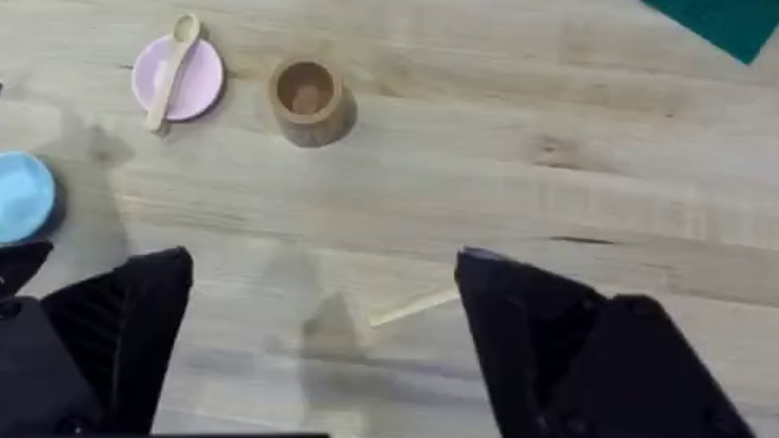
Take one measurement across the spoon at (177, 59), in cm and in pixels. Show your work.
Physical size ≈ 11.2 cm
Edges: (155, 133), (192, 14)
Size in pixels = sqrt((192 - 155)^2 + (133 - 14)^2) = 125 px
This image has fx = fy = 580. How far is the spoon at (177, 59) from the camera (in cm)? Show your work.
Distance from the camera = focal length * physical size / size in pixels = 580 * 11.2 / 125 = 52.0 cm
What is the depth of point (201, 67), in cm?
50.6
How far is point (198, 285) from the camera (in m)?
0.478
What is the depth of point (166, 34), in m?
0.521
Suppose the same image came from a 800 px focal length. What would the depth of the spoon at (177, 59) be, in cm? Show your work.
Distance from the camera = focal length * physical size / size in pixels = 800 * 11.2 / 125 = 71.7 cm
